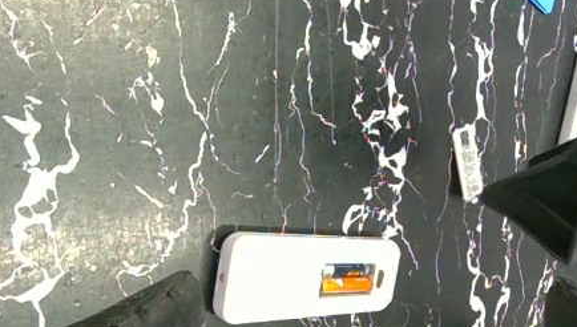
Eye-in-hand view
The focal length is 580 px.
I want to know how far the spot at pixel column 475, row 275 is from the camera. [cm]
~47.0cm

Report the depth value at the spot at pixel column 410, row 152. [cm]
~39.9cm

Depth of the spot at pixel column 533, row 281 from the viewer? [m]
~0.535m

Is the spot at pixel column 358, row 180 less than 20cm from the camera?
no

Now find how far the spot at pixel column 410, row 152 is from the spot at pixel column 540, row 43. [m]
~0.184m

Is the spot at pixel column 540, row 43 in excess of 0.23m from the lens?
yes

